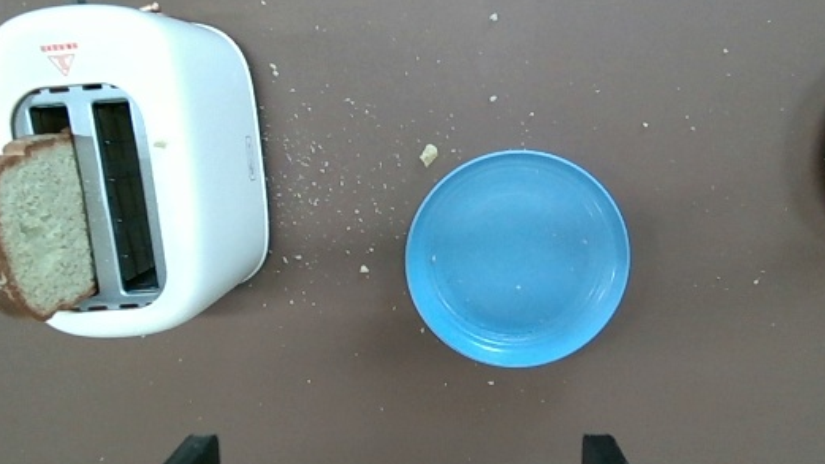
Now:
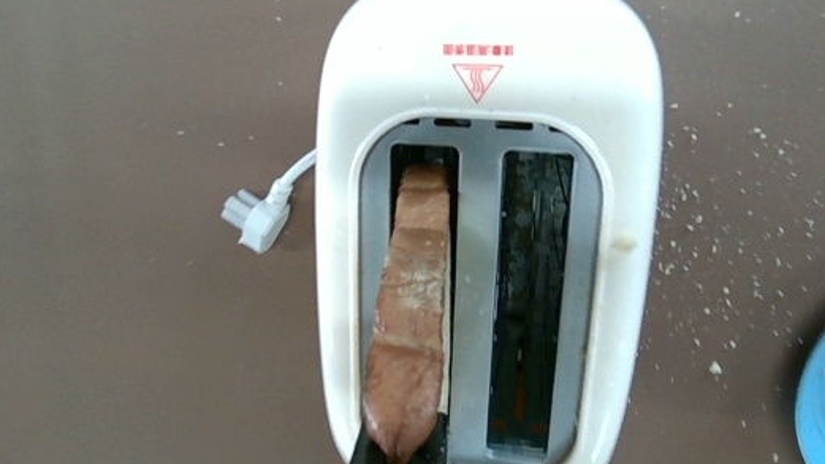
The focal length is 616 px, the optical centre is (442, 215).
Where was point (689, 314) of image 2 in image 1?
[338, 232]
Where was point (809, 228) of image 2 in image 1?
[398, 160]
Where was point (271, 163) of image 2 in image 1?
hidden
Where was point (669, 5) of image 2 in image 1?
[274, 27]
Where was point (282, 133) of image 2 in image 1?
hidden
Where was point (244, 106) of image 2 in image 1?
hidden
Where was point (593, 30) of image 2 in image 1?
[118, 30]
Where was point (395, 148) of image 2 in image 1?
[31, 109]
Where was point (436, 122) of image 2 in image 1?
[50, 91]
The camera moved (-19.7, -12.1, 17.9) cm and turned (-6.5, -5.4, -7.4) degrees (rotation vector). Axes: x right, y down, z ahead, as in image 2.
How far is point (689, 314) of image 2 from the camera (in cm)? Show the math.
Match in image 1: (338, 232)
Lens distortion: small
Without the rotation = (338, 232) rotated by (6.5, 5.4, 7.4) degrees = (400, 153)
Parallax in x = 400 − 689 = -289 px
Pixels from centre = 400 − 442 = -42 px
Depth = (focal length × move right − pixels from centre × move ahead) ÷ parallax = (616 × (-19.7) − (-42) × 17.9) ÷ (-289) = (-12135.2 − (-751.8)) ÷ (-289) = -11383.4 ÷ (-289) = 39.4 cm
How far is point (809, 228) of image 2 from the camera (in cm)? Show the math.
Match in image 1: (398, 160)
Lens distortion: small
Without the rotation = (398, 160) rotated by (6.5, 5.4, 7.4) degrees = (468, 87)
Parallax in x = 468 − 809 = -341 px
Pixels from centre = 468 − 442 = 26 px
Depth = (focal length × move right − pixels from centre × move ahead) ÷ parallax = (616 × (-19.7) − 26 × 17.9) ÷ (-341) = (-12135.2 − 465.4) ÷ (-341) = -12600.6 ÷ (-341) = 37.0 cm
